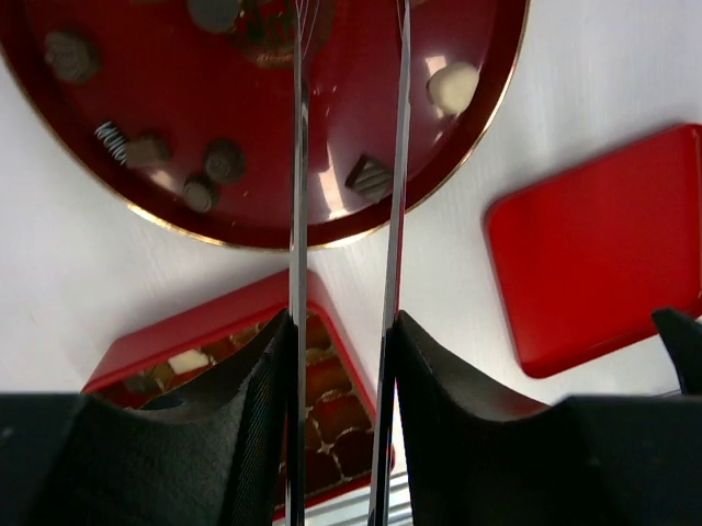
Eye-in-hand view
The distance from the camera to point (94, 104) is 26 cm.
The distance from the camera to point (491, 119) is 28 cm.
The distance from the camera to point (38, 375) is 34 cm.
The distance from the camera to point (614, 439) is 3 cm.
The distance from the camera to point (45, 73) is 25 cm.
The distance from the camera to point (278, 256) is 33 cm.
